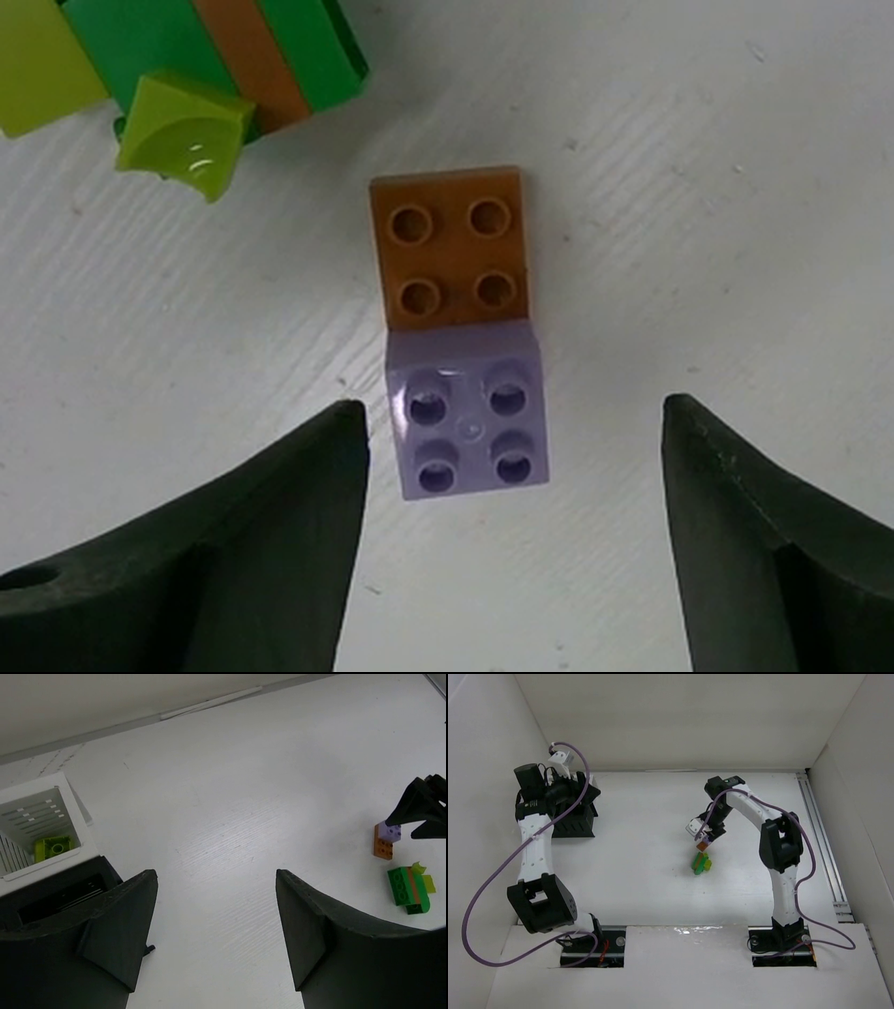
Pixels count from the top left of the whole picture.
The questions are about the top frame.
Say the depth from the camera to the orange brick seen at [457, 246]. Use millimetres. 183 millimetres.
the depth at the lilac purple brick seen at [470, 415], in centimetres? 17 centimetres.
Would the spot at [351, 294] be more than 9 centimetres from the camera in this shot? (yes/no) Yes.
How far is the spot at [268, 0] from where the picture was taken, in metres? 0.14 metres.
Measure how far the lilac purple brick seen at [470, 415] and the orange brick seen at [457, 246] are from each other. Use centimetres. 4 centimetres.
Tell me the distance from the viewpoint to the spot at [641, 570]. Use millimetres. 228 millimetres.
